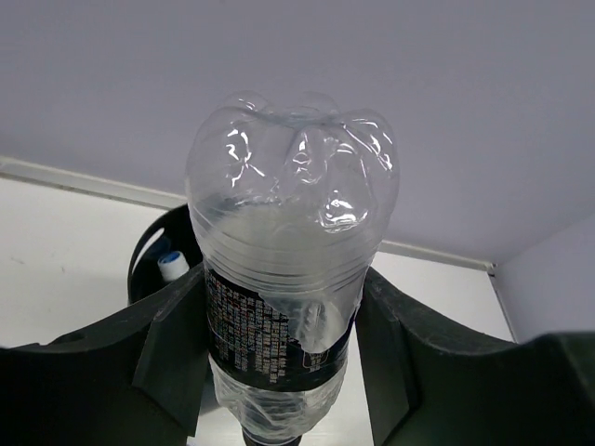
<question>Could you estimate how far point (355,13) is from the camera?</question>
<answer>The depth of point (355,13) is 41.1 cm.</answer>
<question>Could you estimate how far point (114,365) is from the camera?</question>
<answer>The depth of point (114,365) is 6.3 cm.</answer>
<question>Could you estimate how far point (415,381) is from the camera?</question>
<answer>The depth of point (415,381) is 6.9 cm.</answer>
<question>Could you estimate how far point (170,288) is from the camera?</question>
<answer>The depth of point (170,288) is 11.0 cm.</answer>
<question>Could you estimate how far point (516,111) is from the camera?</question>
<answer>The depth of point (516,111) is 54.7 cm.</answer>
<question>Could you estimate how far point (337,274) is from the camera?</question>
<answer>The depth of point (337,274) is 11.1 cm.</answer>
